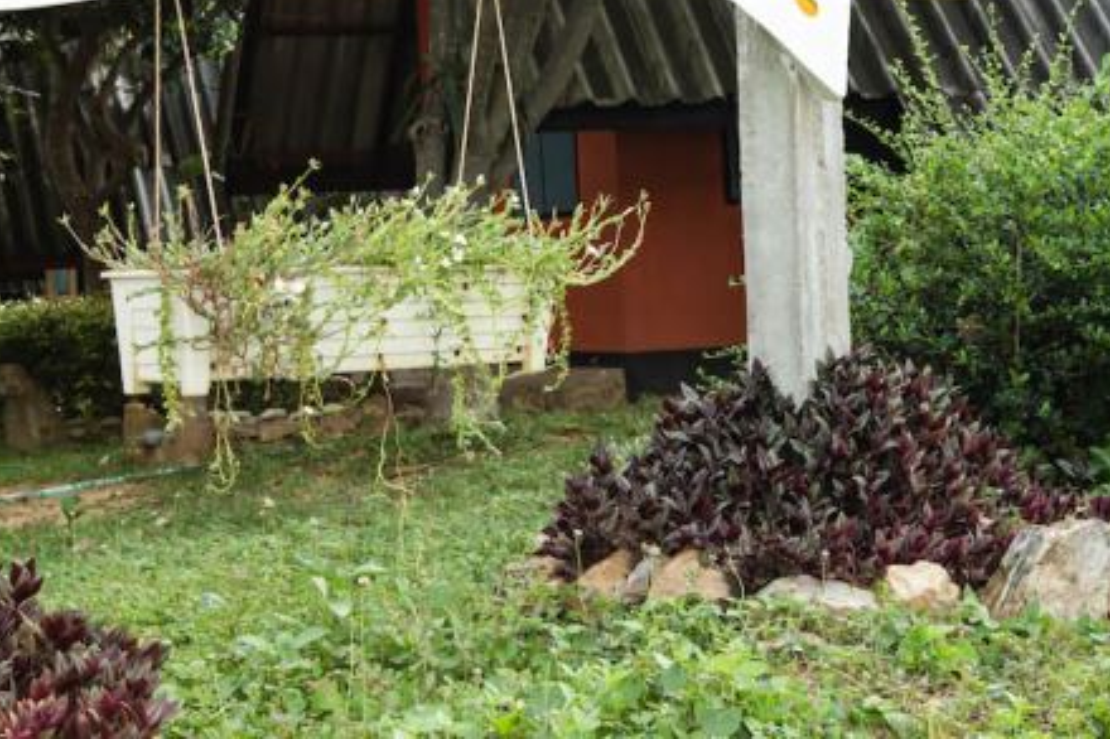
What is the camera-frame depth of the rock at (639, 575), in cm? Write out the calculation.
Edge pixels: (651, 554), (629, 602)
Real size across the view ≈ 15.4 cm
Apparent size = √((651 - 629)² + (602 - 554)²) = 53 px
Focal length ≈ 2020 px
Distance from the camera = focal length × real size / apparent size = 2020 × 15.4 / 53 = 586.9 cm
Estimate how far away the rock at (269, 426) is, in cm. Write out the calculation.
Edge pixels: (245, 429), (297, 424)
Real size across the view ≈ 32.0 cm
Apparent size = √((297 - 245)² + (429 - 424)²) = 52 px
Distance from the camera = focal length × real size / apparent size = 2020 × 32.0 / 52 = 1243.1 cm
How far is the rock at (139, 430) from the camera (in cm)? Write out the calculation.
Edge pixels: (141, 400), (141, 460)
Real size across the view ≈ 39.6 cm
Apparent size = 460 - 400 = 60 px
Distance from the camera = focal length × real size / apparent size = 2020 × 39.6 / 60 = 1333.2 cm
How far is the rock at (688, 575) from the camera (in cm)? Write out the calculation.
Edge pixels: (646, 591), (731, 590)
Real size across the view ≈ 24.6 cm
Apparent size = √((731 - 646)² + (591 - 590)²) = 85 px
Distance from the camera = focal length × real size / apparent size = 2020 × 24.6 / 85 = 584.6 cm
